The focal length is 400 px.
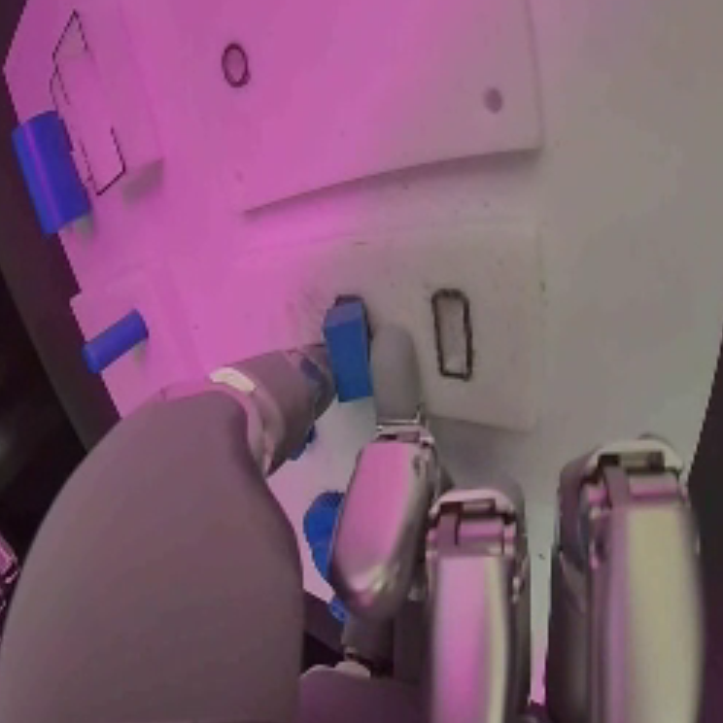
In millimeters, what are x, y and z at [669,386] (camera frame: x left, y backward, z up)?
(-92, -100, -2)

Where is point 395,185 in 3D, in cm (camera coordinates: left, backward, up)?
(-1.1, -12.3, 4.5)

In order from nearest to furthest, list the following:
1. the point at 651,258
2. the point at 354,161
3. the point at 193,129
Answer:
the point at 651,258, the point at 354,161, the point at 193,129

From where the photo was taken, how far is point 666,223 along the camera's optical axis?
86 mm

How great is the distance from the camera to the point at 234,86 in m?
0.13

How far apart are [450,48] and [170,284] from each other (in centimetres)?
17.2

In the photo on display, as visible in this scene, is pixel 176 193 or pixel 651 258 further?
pixel 176 193

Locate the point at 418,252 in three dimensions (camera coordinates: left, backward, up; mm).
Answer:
(-17, -121, 27)

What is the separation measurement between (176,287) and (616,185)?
20.2 centimetres

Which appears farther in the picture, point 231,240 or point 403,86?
point 231,240

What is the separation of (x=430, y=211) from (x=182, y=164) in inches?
4.55

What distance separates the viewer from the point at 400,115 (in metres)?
0.10

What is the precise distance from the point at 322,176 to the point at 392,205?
0.02 m

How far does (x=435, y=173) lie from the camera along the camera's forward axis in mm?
115

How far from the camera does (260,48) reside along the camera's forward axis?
0.12 m

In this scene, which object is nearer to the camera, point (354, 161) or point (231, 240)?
point (354, 161)

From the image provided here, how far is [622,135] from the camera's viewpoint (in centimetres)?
8.4

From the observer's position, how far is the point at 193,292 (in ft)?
0.65

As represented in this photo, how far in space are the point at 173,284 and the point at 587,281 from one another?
19.5 centimetres

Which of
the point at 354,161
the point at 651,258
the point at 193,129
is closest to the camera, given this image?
the point at 651,258

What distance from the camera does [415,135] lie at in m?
0.11

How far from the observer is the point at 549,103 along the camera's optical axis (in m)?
0.09
